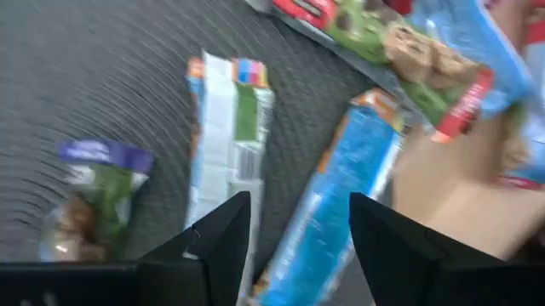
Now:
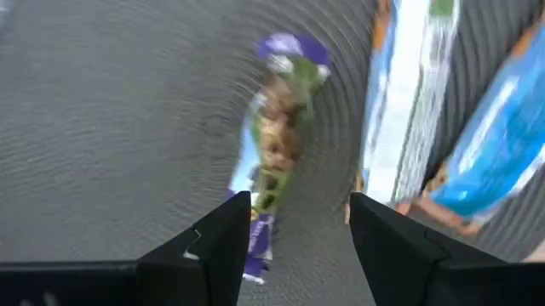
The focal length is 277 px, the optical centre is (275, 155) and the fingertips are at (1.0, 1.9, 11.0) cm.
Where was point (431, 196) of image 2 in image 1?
[255, 302]
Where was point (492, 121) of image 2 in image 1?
[305, 228]
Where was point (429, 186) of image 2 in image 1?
[253, 290]
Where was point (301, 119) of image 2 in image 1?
[106, 233]
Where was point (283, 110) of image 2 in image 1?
[79, 226]
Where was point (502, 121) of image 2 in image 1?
[314, 226]
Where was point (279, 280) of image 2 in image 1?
out of view
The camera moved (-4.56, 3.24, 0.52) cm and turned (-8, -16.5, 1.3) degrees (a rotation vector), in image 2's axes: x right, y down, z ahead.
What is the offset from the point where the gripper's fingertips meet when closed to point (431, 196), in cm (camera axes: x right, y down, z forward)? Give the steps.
Match in image 1: (255, 302)
Lens distortion: small
With the camera's turn undone = (255, 302) rotated by (8, 16.5, -1.3) degrees = (337, 257)
Shift in x = 337 - 431 = -94 px
Pixels from centre = 337 - 275 = 62 px
Depth = (focal length · move right - pixels from centre · move ahead) / shift = (277 · (-4.56) - 62 · 0.52) / (-94) = (-1263.12 - 32.24) / (-94) = -1295.36 / (-94) = 13.8 cm
Right of the camera = (x - centre x) · depth / focal length = (431 - 275) · 13.8 / 277 = 7.8 cm
Down from the camera = (y - centre y) · depth / focal length = (196 - 155) · 13.8 / 277 = 2.0 cm
Offset = (right, down, depth) - fingertips = (7.8, 2.0, 13.8) - (1.0, 1.9, 11.0) = (6.8, 0.1, 2.8) cm
Between the fingers? no
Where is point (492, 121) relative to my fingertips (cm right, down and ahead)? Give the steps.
Match in image 1: (305, 228)
Lens distortion: small
With the camera's turn undone = (305, 228) rotated by (8, 16.5, -1.3) degrees = (390, 190)
Shift in x = 390 - 492 = -102 px
Pixels from centre = 390 - 275 = 115 px
Depth = (focal length · move right - pixels from centre · move ahead) / shift = (277 · (-4.56) - 115 · 0.52) / (-102) = (-1263.12 - 59.8) / (-102) = -1322.92 / (-102) = 13.0 cm
Right of the camera ≈ 10.4 cm
Down from the camera ≈ -1.6 cm
Offset = (right, down, depth) - fingertips = (10.4, -1.6, 13.0) - (1.0, 1.9, 11.0) = (9.4, -3.5, 2.0) cm
Between the fingers? no
